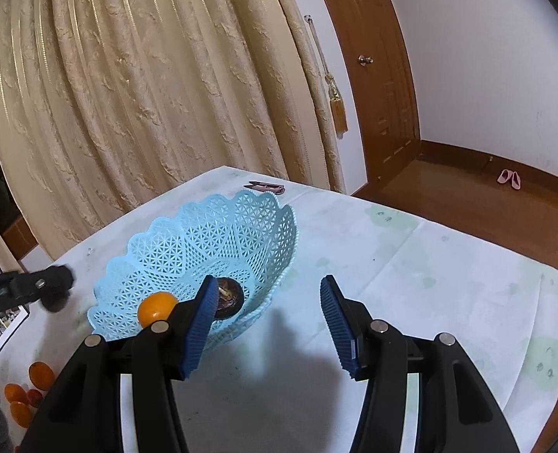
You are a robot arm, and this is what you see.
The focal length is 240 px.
quick check: the basket at (231, 231) or the dark fruit at (228, 296) closer to cam? Reply in plain English.
The dark fruit is closer.

I want to know how far pixel (164, 345) is from the camera. Reply in plain English.
Pixel (164, 345) sits about 6.6 centimeters away.

Need depth of pixel (378, 182) from the camera. Reply in plain English.
Approximately 162.3 centimeters.

Measure pixel (425, 154) to pixel (83, 207), straight line. Reply in plain English.
Estimated: 257.4 centimeters.

how much further is pixel (227, 346) than pixel (235, 410) from the cam
Reply in plain English.
4.7 centimeters farther.

